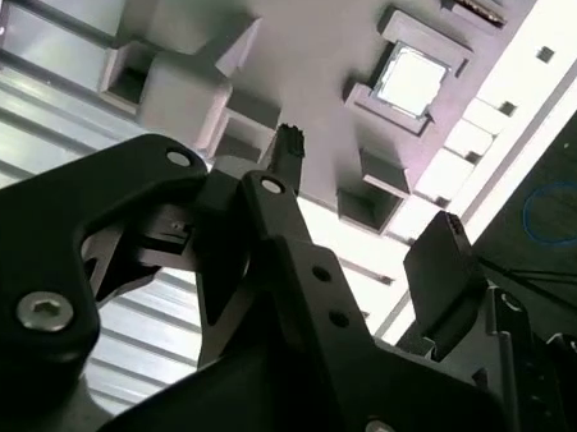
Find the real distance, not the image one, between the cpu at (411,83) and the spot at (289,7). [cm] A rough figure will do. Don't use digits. nine centimetres
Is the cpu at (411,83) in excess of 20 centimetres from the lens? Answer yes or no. yes
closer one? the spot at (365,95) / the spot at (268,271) the spot at (268,271)
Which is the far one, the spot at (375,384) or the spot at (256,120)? the spot at (256,120)
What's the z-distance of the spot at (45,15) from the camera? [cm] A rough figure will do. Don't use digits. thirty-three centimetres
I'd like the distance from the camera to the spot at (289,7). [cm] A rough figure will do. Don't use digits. thirty centimetres
